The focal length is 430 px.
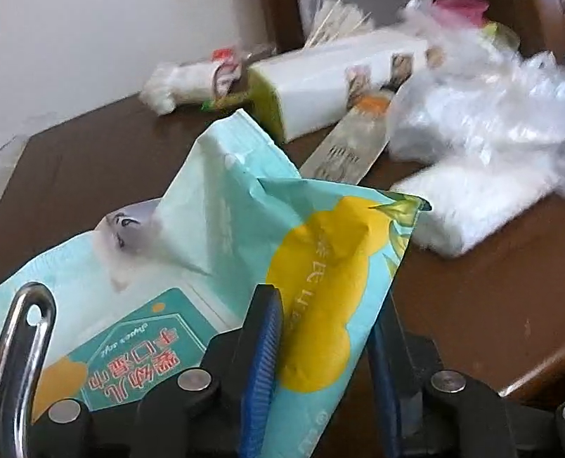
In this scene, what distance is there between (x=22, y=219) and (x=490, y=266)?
300 mm

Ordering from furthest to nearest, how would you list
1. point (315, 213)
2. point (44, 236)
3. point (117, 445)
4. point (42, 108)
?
point (42, 108) > point (44, 236) > point (315, 213) > point (117, 445)

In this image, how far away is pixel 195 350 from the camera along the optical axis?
13.4 cm

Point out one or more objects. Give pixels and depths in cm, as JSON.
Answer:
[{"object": "swab box", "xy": [363, 5], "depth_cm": 31.7}]

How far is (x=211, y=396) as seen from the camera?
0.080 m

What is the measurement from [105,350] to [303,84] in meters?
0.190

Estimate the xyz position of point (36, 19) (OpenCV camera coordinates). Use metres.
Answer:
(-0.252, -0.199, 0.342)

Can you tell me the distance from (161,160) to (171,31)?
0.607 ft

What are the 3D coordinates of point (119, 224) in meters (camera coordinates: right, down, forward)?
(-0.071, -0.001, 0.179)

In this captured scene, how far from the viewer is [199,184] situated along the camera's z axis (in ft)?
0.565

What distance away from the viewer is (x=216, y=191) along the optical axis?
6.45 inches

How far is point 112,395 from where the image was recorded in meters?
0.128

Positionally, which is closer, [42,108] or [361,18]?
[361,18]

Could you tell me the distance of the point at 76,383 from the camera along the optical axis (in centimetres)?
13.4

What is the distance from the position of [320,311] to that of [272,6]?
363 millimetres

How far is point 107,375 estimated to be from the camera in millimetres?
134

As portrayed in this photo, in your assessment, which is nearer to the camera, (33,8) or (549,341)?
(549,341)

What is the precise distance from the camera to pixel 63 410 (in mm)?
73
